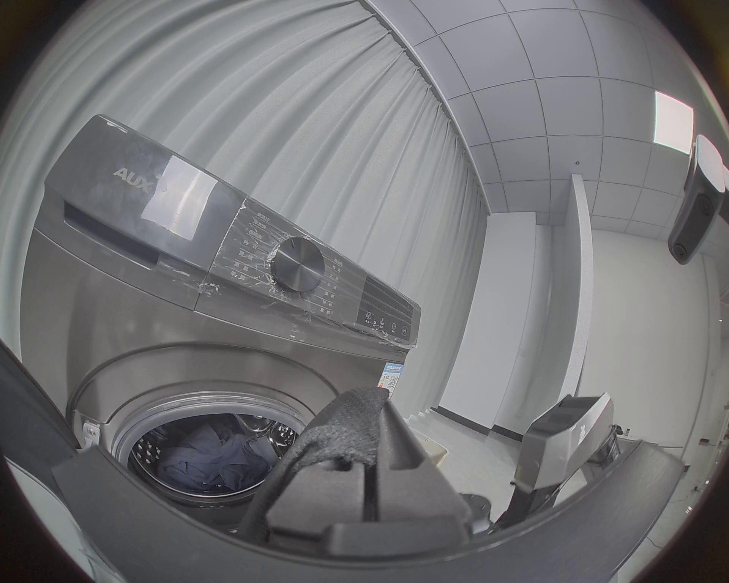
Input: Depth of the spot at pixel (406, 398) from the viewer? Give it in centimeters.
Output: 157 cm.
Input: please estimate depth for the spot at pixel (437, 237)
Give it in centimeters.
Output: 149 cm.
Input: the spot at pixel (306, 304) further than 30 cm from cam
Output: No.
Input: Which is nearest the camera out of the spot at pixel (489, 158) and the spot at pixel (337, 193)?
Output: The spot at pixel (337, 193).
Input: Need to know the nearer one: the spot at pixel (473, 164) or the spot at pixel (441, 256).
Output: The spot at pixel (441, 256).
